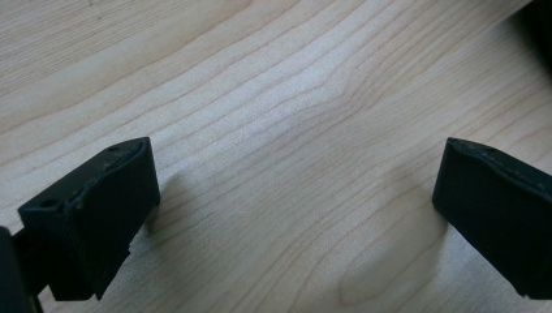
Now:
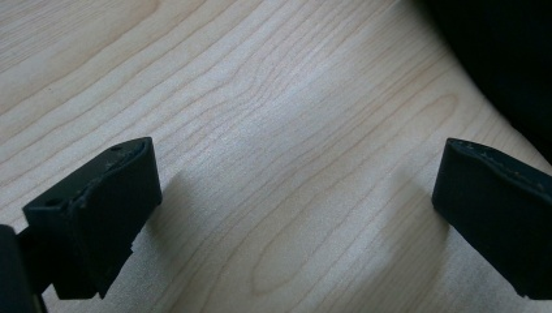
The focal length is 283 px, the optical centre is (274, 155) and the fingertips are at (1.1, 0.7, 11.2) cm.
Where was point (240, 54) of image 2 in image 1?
[334, 57]
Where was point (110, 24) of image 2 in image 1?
[204, 13]
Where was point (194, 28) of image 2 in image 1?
[288, 26]
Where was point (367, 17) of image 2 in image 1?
[465, 36]
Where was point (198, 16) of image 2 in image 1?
[292, 15]
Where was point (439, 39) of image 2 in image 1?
[541, 68]
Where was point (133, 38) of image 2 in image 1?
[226, 30]
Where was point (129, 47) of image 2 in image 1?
[222, 38]
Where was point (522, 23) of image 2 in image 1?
out of view
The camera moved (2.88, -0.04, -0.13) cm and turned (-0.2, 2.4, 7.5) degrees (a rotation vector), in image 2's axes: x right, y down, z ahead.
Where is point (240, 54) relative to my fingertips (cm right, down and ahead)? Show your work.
Match in image 1: (334, 57)
Lens distortion: small
With the camera's turn undone = (334, 57) rotated by (0.2, -2.4, -7.5) degrees = (309, 50)
Parallax in x = 309 - 240 = 69 px
Pixels from centre = 309 - 274 = 35 px
Depth = (focal length * move right - pixels from centre * move ahead) / parallax = (283 * 2.88 - 35 * (-0.13)) / 69 = (815.04 - (-4.55)) / 69 = 819.59 / 69 = 11.9 cm
Right of the camera = (x - centre x) * depth / focal length = (240 - 274) * 11.9 / 283 = -1.4 cm
Down from the camera = (y - centre y) * depth / focal length = (54 - 155) * 11.9 / 283 = -4.2 cm
From the fingertips = (right, down, depth) - fingertips = (-1.4, -4.2, 11.9) - (1.1, 0.7, 11.2) = (-2.5, -4.9, 0.7) cm
Between the fingers? no
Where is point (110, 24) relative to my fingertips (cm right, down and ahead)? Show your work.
Match in image 1: (204, 13)
Lens distortion: small
With the camera's turn undone = (204, 13) rotated by (0.2, -2.4, -7.5) degrees = (173, 21)
Parallax in x = 173 - 110 = 63 px
Pixels from centre = 173 - 274 = -101 px
Depth = (focal length * move right - pixels from centre * move ahead) / parallax = (283 * 2.88 - (-101) * (-0.13)) / 63 = (815.04 - 13.13) / 63 = 801.91 / 63 = 12.7 cm
Right of the camera ≈ -7.5 cm
Down from the camera ≈ -6.0 cm
From the fingertips = (right, down, depth) - fingertips = (-7.5, -6.0, 12.7) - (1.1, 0.7, 11.2) = (-8.6, -6.7, 1.5) cm
Between the fingers? no
